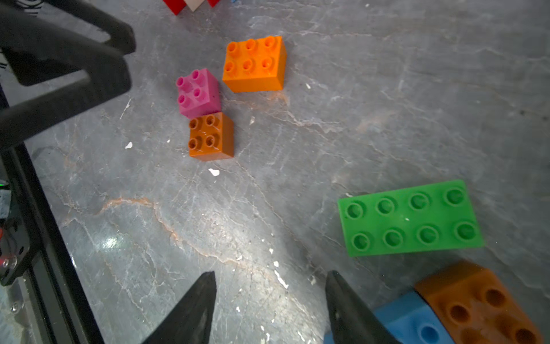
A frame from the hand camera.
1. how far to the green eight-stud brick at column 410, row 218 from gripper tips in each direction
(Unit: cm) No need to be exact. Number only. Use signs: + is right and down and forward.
8, -2, 2
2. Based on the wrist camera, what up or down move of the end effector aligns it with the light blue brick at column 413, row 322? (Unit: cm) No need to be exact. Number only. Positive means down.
2
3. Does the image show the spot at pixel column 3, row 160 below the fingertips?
no
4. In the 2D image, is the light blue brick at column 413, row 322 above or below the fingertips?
below
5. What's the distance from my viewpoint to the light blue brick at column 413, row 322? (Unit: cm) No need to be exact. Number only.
10
